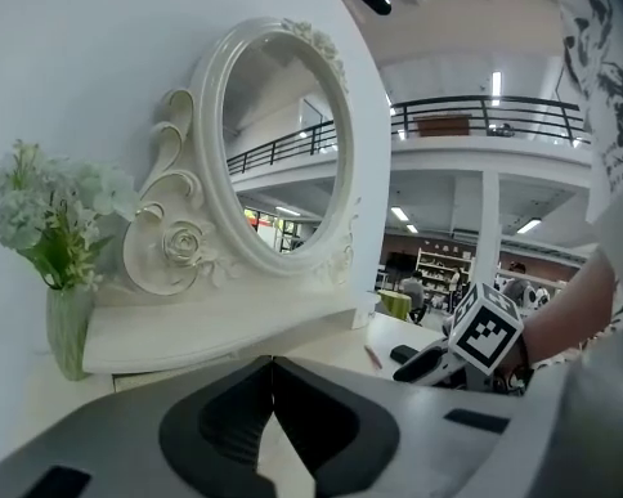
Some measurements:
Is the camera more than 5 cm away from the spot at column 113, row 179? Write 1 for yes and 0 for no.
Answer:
1
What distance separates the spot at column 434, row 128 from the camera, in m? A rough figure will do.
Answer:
~2.73 m
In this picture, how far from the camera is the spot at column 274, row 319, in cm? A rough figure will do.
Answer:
~29 cm
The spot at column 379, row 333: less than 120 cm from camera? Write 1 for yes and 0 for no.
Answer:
1
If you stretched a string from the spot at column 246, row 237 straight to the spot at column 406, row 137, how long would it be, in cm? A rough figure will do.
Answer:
~374 cm
